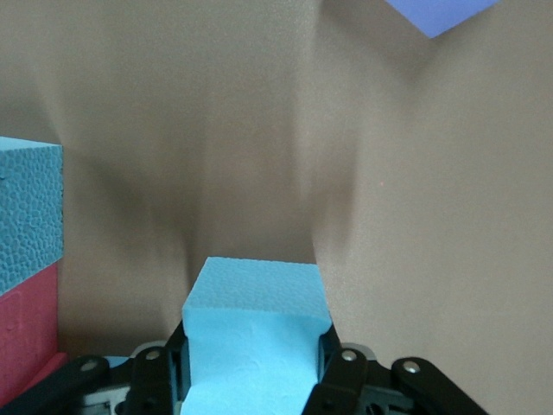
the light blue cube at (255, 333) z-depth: 131mm.
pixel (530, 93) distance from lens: 166mm.
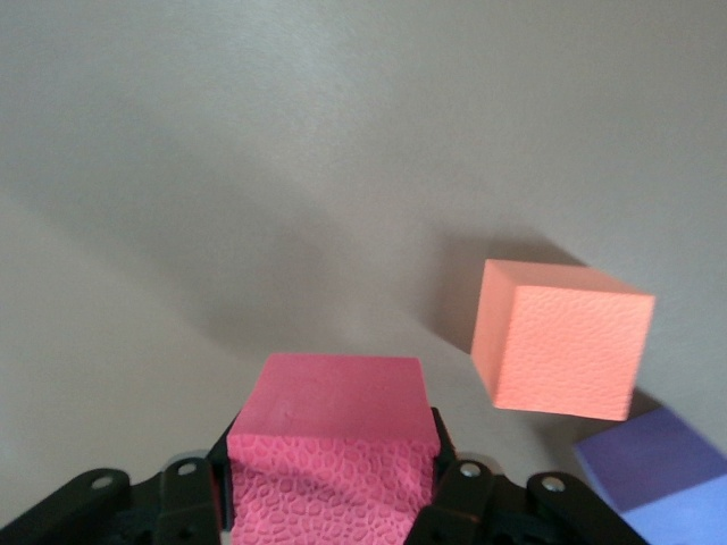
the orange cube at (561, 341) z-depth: 194mm.
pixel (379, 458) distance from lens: 125mm.
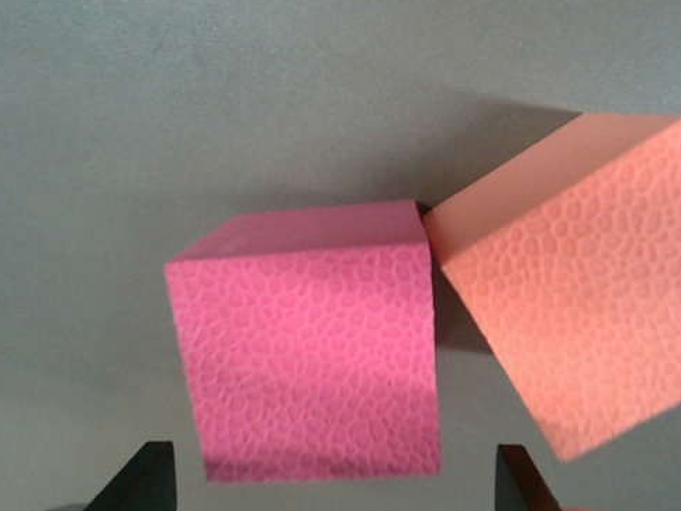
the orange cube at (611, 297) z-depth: 117mm.
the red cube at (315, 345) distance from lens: 126mm.
